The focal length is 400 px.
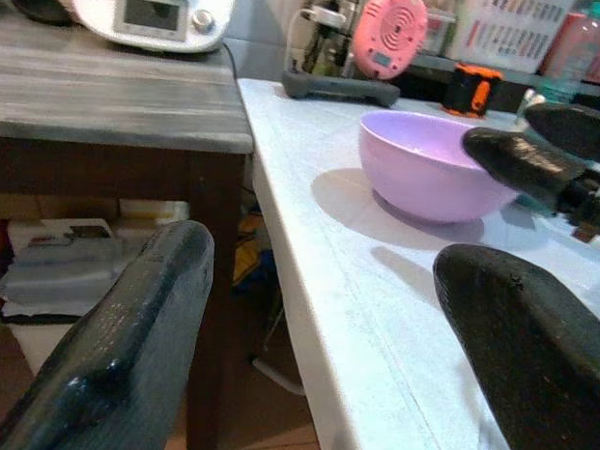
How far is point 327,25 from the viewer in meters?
0.817

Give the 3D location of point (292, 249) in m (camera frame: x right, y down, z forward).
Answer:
(-0.005, 0.016, 0.261)

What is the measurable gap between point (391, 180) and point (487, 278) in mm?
223

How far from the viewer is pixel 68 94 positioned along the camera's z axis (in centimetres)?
44.8

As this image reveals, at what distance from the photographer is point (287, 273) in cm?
26.4

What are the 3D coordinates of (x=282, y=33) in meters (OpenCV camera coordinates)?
(-0.046, -0.508, 1.035)

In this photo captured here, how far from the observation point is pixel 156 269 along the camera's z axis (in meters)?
0.073

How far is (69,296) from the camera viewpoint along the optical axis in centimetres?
79.6

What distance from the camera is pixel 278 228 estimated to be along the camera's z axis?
299 mm

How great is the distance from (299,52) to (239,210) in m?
0.745

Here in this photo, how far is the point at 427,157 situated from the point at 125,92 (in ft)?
1.312

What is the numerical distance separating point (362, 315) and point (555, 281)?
137mm

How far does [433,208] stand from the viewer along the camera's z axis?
29.2 centimetres

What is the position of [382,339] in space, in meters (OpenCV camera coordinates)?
(0.040, 0.056, 0.192)

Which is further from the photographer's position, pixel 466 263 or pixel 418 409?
pixel 418 409

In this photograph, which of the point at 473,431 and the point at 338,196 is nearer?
the point at 473,431

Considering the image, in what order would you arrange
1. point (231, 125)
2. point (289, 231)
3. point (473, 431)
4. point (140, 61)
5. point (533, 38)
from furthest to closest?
1. point (533, 38)
2. point (140, 61)
3. point (231, 125)
4. point (289, 231)
5. point (473, 431)

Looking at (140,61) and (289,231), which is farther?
(140,61)

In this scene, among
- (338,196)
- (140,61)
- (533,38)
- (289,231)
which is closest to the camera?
(289,231)

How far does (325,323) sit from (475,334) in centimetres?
12.1

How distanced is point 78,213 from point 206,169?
651 millimetres

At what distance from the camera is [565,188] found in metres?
0.196

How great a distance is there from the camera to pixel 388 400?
0.163 m
